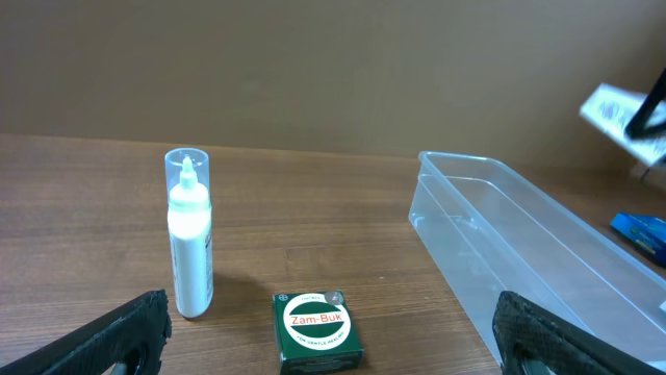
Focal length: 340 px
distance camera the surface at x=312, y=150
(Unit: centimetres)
about 63.5cm

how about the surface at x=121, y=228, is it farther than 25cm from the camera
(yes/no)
yes

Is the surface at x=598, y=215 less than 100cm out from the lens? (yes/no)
yes

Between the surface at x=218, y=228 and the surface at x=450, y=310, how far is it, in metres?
about 0.272m

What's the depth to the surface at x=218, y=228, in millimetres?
about 396mm

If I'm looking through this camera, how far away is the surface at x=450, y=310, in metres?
about 0.348m

